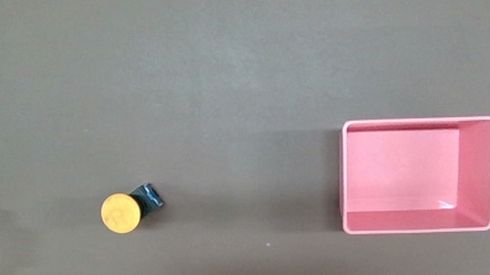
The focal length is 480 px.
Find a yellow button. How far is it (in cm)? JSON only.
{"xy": [120, 212], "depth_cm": 45.6}
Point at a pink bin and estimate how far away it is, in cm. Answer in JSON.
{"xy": [416, 175], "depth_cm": 51.9}
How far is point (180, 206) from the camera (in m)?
0.534
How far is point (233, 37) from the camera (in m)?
0.503
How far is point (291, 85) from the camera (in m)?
0.509
